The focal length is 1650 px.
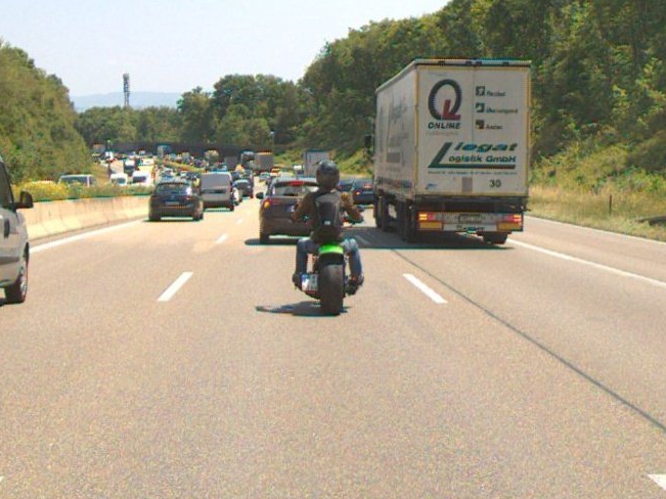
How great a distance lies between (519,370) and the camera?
1306 cm

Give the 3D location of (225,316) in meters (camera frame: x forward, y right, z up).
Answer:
(17.76, -1.15, -0.68)

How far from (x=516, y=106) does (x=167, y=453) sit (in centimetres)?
2749

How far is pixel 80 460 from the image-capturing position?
8887 mm

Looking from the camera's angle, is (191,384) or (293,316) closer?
(191,384)

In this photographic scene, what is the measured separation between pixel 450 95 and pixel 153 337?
833 inches

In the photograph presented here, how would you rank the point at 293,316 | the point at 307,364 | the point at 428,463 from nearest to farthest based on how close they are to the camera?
the point at 428,463 < the point at 307,364 < the point at 293,316

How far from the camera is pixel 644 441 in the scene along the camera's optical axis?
9588 mm

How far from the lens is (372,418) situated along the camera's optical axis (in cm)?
1043

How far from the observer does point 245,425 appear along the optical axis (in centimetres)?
1005

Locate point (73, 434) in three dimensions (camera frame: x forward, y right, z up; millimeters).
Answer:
(9666, -1517, -1025)

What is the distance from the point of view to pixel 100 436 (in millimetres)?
9675

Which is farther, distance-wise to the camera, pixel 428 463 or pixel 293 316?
pixel 293 316

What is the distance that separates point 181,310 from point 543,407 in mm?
8167

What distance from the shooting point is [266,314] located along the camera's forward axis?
1817 cm

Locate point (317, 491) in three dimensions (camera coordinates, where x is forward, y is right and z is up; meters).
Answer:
(7.94, -0.08, -1.10)

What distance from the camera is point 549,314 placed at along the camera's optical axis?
733 inches

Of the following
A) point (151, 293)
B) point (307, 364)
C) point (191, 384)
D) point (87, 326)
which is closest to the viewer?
point (191, 384)

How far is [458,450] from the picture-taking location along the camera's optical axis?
9269 mm

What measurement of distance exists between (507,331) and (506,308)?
290 cm

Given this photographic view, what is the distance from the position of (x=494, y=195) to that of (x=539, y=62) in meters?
2.95

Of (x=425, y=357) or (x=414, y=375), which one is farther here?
(x=425, y=357)

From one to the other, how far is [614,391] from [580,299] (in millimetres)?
9087
